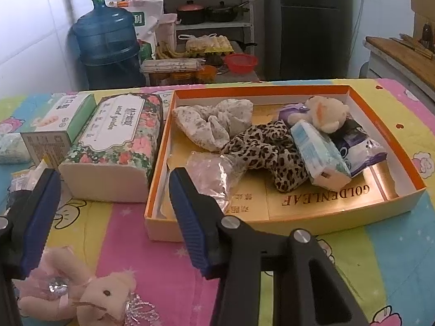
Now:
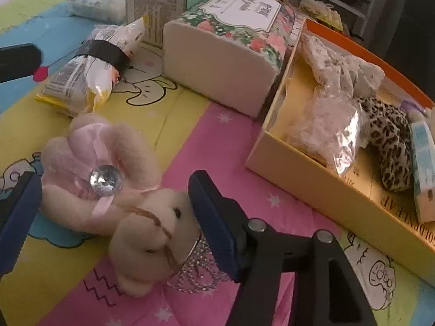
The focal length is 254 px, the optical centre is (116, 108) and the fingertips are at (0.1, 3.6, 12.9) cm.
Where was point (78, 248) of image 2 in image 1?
out of view
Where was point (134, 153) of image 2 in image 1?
[66, 266]
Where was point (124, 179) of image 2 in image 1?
[69, 282]
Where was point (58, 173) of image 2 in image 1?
[28, 290]
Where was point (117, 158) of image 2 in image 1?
[60, 271]
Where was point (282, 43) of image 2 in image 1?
[147, 141]
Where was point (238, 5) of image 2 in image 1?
[107, 124]
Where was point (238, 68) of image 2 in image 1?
[118, 179]
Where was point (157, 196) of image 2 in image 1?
[90, 287]
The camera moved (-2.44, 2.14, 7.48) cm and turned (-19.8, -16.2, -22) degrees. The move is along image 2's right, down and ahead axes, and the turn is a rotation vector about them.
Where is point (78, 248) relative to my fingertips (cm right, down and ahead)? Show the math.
Match in image 1: out of view, so can't triangulate
Depth by eye ≈ 11.6 cm
Right of the camera ≈ -2.0 cm
Down from the camera ≈ 7.3 cm
From the fingertips = (right, down, depth) - fingertips = (-2.0, 7.3, 11.6) - (0.1, 3.6, 12.9) = (-2.1, 3.7, -1.3) cm
Between the fingers? no
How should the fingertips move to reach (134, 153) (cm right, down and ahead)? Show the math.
Match in image 1: (66, 266)
Lens distortion: too large to triangulate
Depth by eye ≈ 11.7 cm
Right of the camera = (x - centre x) × depth / focal length = (134 - 116) × 11.7 / 254 = 0.8 cm
Down from the camera = (y - centre y) × depth / focal length = (153 - 108) × 11.7 / 254 = 2.1 cm
From the fingertips = (right, down, depth) - fingertips = (0.8, 2.1, 11.7) - (0.1, 3.6, 12.9) = (0.7, -1.5, -1.2) cm
Between the fingers? maybe
